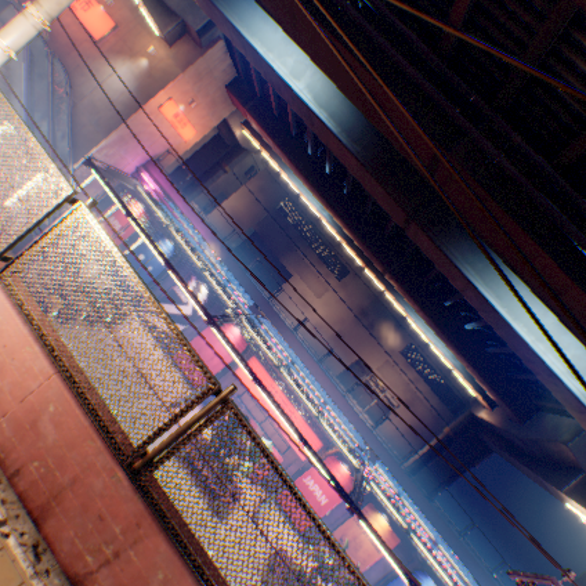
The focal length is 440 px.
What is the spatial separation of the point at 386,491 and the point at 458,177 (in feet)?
80.5

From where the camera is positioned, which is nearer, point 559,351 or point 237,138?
point 559,351

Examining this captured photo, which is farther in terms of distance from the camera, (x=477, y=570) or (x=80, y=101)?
(x=80, y=101)

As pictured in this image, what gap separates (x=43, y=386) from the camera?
437 cm

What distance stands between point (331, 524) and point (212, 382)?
25.3m

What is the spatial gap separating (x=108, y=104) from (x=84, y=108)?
1493mm

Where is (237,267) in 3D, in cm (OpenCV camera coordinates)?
(-359, -166, 2828)

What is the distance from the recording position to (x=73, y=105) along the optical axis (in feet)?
86.2

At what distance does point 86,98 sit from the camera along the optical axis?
26215 mm

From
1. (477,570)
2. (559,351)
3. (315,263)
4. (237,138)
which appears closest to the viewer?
(559,351)

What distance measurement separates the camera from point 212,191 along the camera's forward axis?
5350 cm

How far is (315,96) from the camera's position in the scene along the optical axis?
16241 mm

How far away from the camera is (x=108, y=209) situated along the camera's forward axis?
29.7m

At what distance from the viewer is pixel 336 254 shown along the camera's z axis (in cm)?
4846

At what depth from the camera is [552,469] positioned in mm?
21626

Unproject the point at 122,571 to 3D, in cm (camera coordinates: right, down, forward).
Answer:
(-156, 254, 407)

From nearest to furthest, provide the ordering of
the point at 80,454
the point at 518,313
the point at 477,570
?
the point at 80,454 < the point at 518,313 < the point at 477,570

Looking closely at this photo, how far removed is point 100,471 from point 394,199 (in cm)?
1343

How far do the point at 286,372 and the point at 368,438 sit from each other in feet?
38.9

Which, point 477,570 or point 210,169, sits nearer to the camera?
point 477,570

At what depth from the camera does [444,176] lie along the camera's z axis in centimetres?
1085

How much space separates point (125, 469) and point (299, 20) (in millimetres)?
11608

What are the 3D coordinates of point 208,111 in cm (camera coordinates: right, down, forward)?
(-578, -1237, 2983)
